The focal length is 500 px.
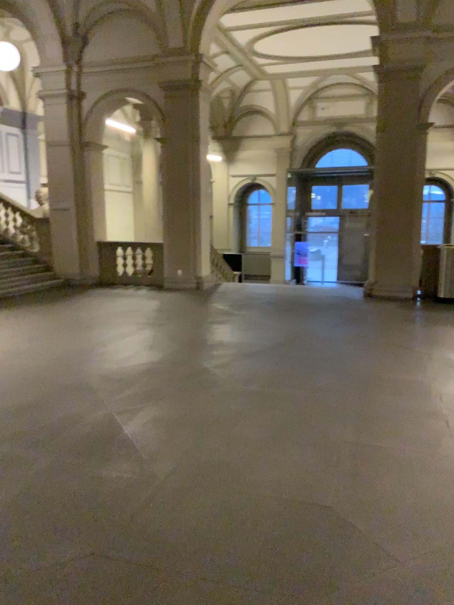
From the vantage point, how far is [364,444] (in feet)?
11.4

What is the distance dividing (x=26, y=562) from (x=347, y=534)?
1.52 m

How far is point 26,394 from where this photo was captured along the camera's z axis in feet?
14.5

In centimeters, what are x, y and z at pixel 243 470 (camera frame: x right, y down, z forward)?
(11, 108, 312)

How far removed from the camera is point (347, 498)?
2.81 m

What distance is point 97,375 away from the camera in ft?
16.1

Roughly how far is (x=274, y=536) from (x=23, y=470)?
5.35ft

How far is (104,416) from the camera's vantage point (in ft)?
13.0

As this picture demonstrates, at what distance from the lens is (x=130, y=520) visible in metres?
2.62

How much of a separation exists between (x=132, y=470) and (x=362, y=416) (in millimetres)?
1850

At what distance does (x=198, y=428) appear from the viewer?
3.76 metres

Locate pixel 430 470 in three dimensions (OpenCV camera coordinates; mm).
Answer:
(1259, 1075, 3111)

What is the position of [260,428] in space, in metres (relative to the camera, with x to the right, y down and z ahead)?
(0.25, 0.98, 3.76)

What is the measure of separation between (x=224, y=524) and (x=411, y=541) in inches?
36.0

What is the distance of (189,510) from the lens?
2.70m

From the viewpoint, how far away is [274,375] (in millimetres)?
4961
